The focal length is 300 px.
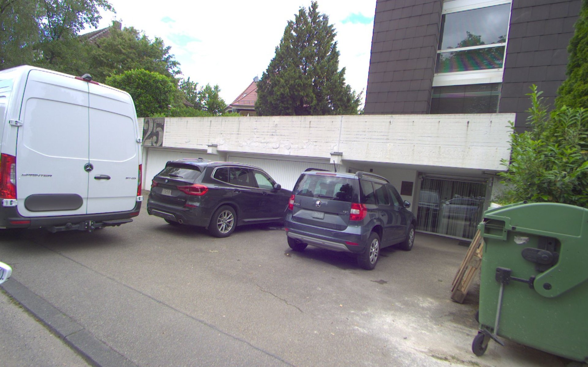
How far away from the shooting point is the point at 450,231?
408 inches

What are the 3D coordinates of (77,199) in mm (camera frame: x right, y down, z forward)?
(-3352, 115, 4647)

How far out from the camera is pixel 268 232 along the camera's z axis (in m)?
7.99

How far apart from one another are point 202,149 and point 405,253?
8.99 m

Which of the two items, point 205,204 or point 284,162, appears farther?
point 284,162

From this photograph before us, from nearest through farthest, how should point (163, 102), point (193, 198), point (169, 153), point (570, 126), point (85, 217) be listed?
1. point (570, 126)
2. point (85, 217)
3. point (193, 198)
4. point (169, 153)
5. point (163, 102)

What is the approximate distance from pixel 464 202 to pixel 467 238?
3.83 feet

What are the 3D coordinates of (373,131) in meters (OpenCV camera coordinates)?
(2.29, -1.70, 8.82)

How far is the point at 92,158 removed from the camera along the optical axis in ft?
15.6

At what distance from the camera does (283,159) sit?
36.6 feet

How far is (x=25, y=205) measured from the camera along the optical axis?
4.14 meters

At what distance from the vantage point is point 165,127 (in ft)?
45.2

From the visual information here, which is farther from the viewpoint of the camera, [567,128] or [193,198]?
[193,198]

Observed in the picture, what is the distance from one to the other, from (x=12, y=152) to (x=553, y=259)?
609 cm

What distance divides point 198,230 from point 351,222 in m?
3.92

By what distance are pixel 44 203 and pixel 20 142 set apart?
2.75 ft

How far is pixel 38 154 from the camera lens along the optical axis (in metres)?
4.19

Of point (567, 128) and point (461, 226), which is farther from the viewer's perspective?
point (461, 226)

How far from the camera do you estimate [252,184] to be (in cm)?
750

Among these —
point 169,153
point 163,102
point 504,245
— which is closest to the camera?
point 504,245

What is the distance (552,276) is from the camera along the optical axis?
2441mm

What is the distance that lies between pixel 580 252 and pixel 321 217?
11.6 ft

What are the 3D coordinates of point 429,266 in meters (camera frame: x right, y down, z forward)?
(2.71, 1.45, 6.10)
